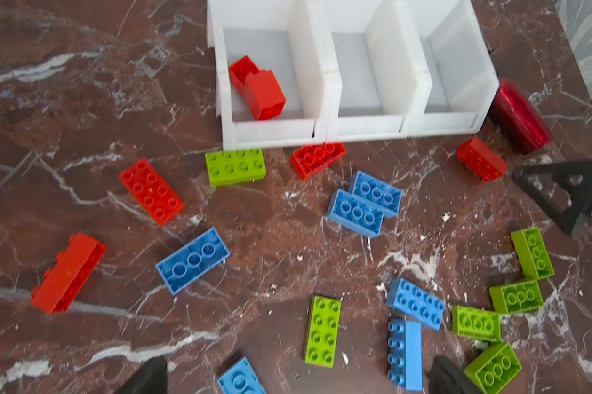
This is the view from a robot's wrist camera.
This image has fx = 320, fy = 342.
Is more or less of the red lego seen at (52, 295) found on the photo's left half than on its right half?
Options: less | more
Answer: more
Reading the photo as a north-up map, which of the green lego seen at (495, 366) or the red lego seen at (52, 295) would you reach first when walking in from its southern edge?
Options: the green lego | the red lego
Answer: the green lego
Along the image's horizontal, which way should someone push the red lego seen at (52, 295) to move it toward the green lego seen at (495, 366), left or right?
Options: left | right
Answer: right
To drag a selection box from the center of the green lego seen at (495, 366) to the center of the red lego seen at (52, 295) in top-origin pixel coordinates, would the y displacement be positive or negative?
Options: negative | positive
Answer: negative
